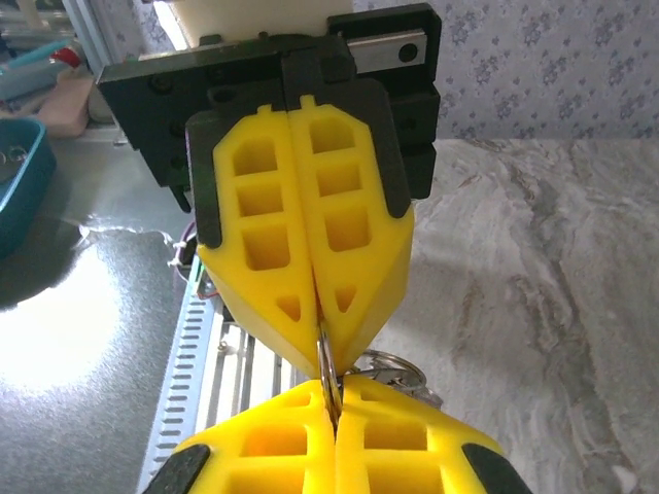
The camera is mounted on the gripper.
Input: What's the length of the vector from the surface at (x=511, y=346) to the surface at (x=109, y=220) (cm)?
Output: 52.6
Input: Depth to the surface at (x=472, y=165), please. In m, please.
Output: 0.644
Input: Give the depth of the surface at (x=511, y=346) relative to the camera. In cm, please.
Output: 43.1
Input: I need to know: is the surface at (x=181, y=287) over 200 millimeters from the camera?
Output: yes
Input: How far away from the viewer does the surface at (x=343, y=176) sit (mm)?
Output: 98
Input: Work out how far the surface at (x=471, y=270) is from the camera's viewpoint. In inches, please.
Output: 19.7
